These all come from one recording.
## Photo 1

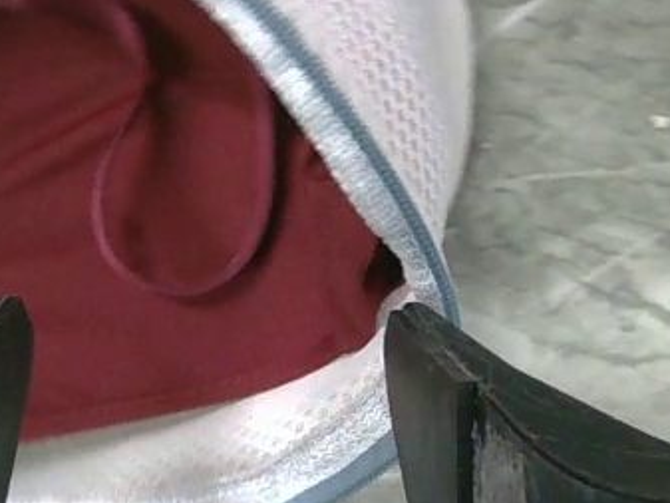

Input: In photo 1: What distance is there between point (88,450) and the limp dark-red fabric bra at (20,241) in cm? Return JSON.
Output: {"result_cm": 5.4}
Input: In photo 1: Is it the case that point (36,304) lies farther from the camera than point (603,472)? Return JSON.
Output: {"result": true}
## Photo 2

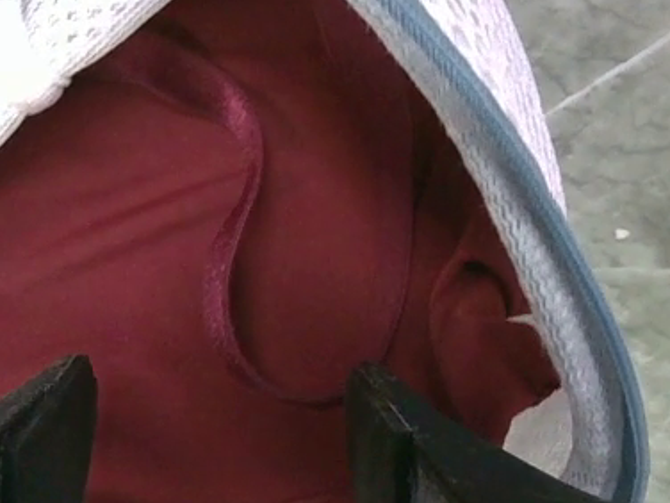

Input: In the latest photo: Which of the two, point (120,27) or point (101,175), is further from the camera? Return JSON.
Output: {"result": "point (101,175)"}
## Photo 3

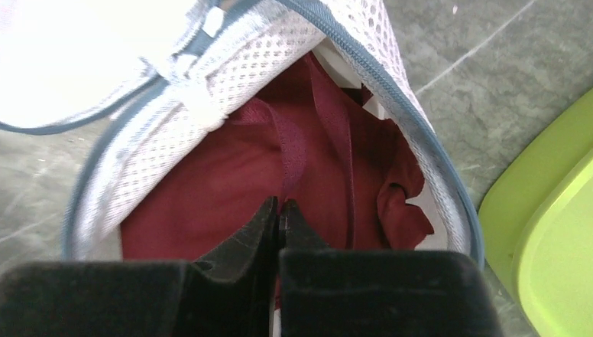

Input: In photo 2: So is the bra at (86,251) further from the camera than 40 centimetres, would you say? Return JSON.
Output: {"result": false}
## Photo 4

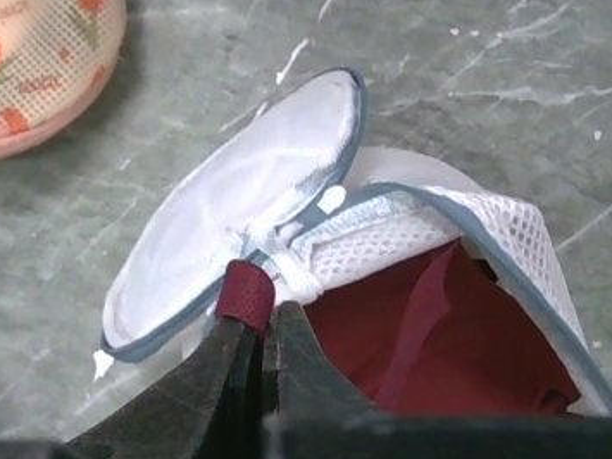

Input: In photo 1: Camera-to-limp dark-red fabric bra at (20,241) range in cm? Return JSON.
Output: {"result_cm": 20.7}
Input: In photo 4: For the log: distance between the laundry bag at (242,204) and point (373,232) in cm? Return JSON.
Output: {"result_cm": 6.5}
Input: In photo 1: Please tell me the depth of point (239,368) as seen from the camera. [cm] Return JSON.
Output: {"result_cm": 19.7}
